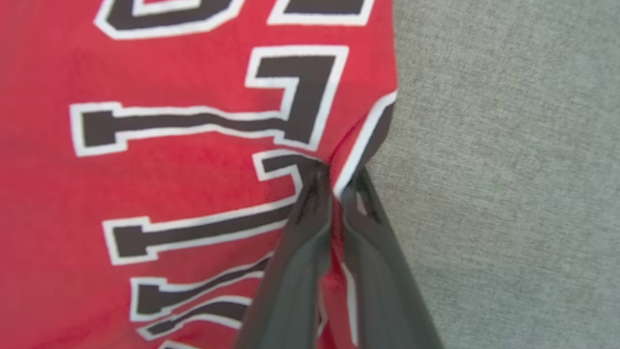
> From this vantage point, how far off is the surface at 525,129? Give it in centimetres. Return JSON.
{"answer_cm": 13}
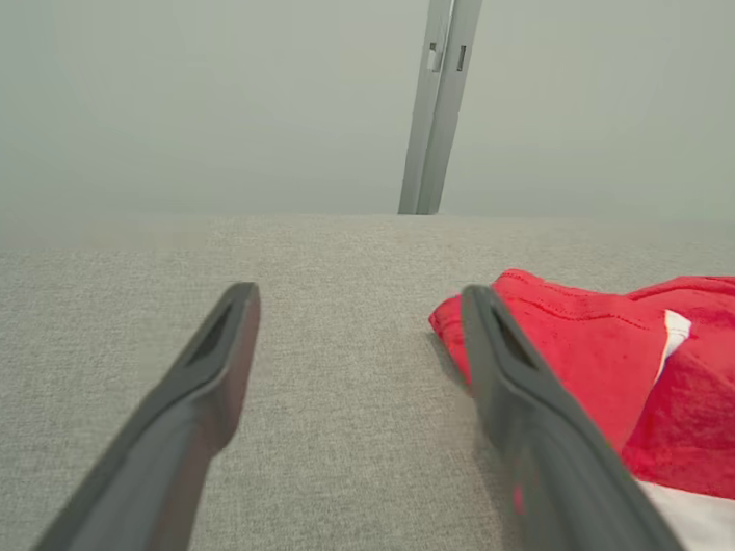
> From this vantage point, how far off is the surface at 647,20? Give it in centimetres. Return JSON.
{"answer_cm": 77}
